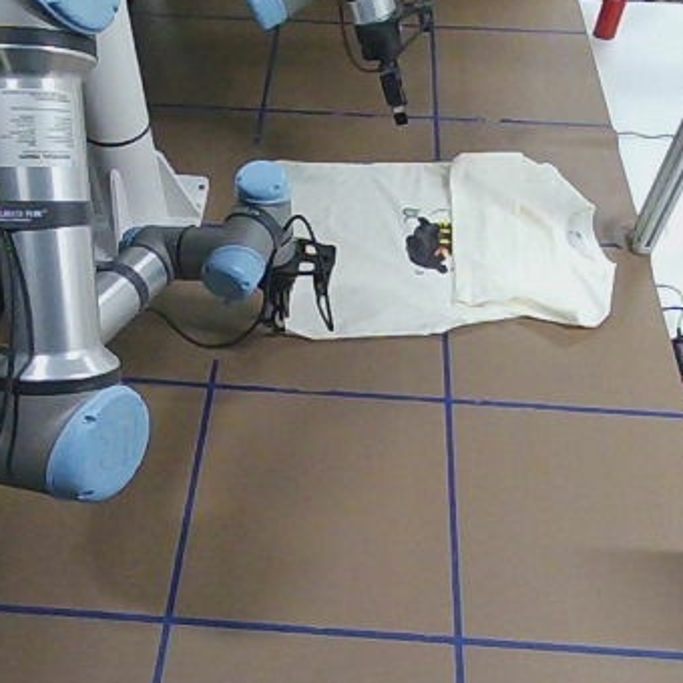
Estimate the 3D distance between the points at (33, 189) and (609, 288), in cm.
108.4
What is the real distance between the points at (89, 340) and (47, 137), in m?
0.18
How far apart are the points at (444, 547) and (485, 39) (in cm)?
142.0
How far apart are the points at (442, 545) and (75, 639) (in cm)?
53.2
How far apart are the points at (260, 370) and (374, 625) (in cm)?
47.6
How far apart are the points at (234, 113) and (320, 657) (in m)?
1.25
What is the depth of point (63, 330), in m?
0.68
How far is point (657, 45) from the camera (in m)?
2.06
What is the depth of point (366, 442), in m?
1.19
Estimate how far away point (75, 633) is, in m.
1.01
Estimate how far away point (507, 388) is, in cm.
125.4
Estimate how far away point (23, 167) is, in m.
0.63
